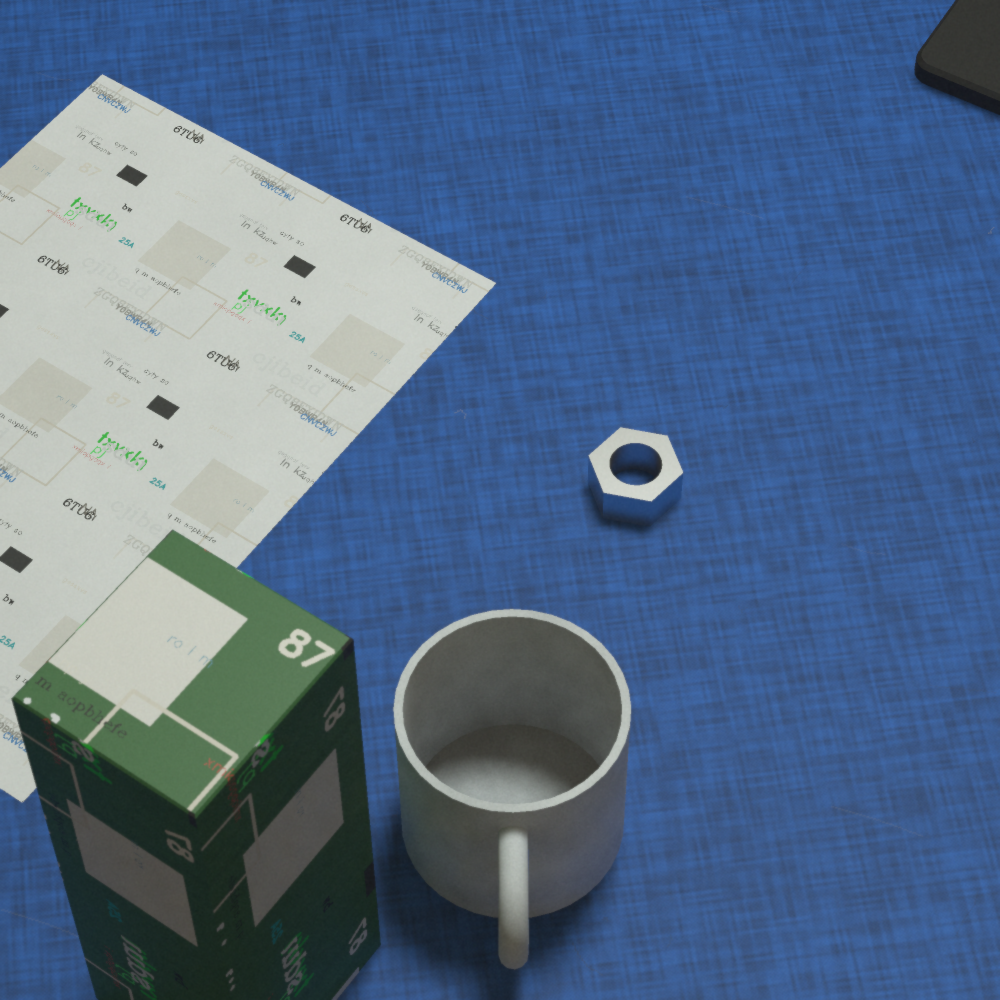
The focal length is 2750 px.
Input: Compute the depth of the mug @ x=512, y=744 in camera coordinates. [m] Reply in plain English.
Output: The range from the camera to the mug @ x=512, y=744 is 0.996 m.
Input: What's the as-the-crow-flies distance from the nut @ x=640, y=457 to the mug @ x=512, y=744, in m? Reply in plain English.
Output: Measured in 3D, the distance from the nut @ x=640, y=457 to the mug @ x=512, y=744 is 0.136 m.
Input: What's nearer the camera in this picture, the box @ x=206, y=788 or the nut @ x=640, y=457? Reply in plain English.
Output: In the comparison between the box @ x=206, y=788 and the nut @ x=640, y=457, the closer to the camera is the box.
